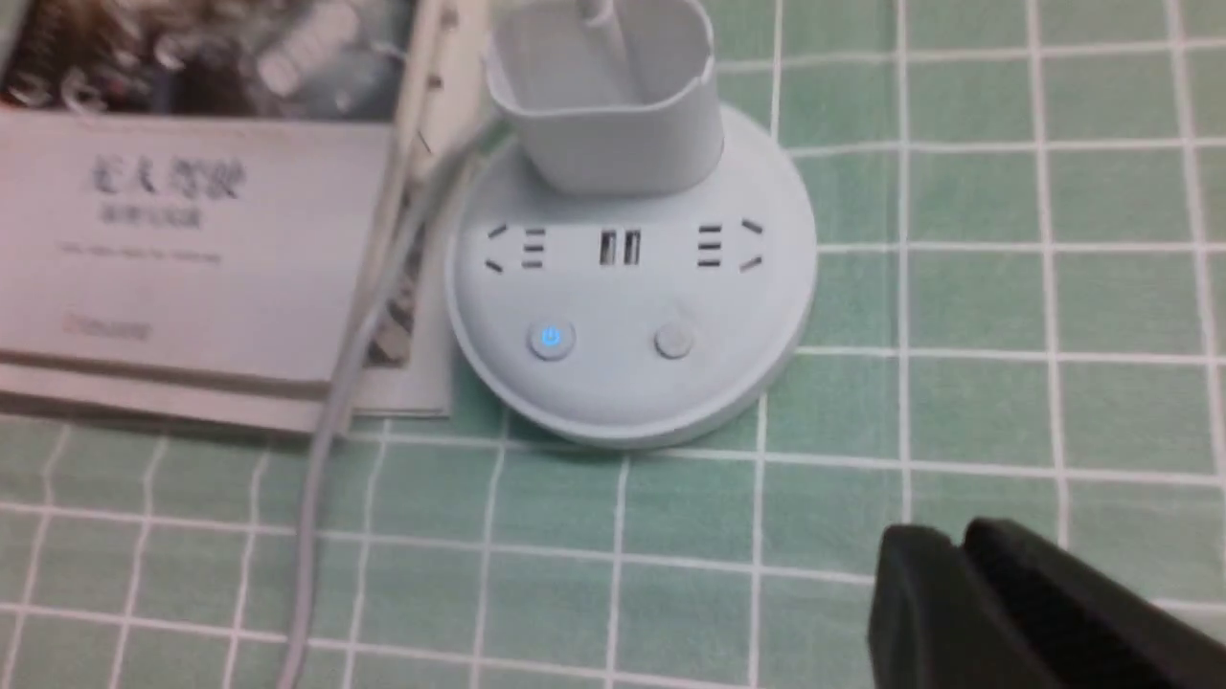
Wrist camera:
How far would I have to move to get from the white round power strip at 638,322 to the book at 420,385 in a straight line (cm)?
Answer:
9
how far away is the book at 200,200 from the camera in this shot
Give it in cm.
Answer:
34
